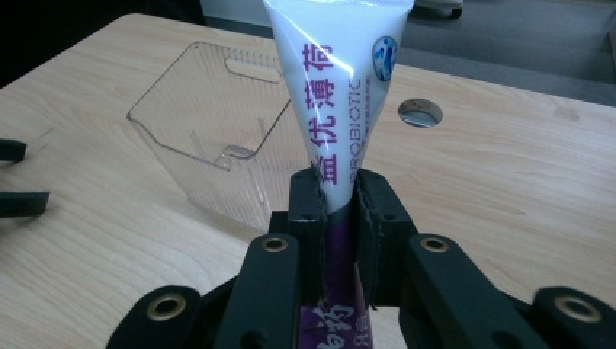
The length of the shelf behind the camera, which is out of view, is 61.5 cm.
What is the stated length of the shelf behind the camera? 61.5 cm
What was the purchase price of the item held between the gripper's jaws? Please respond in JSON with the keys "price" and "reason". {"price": null, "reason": "The purchase price cannot be determined from the photo."}
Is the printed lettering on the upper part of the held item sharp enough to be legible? Yes, it is legible.
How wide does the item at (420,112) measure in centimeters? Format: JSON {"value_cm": 4.9}
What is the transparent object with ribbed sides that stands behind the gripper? It is a clear, open-topped plastic container.
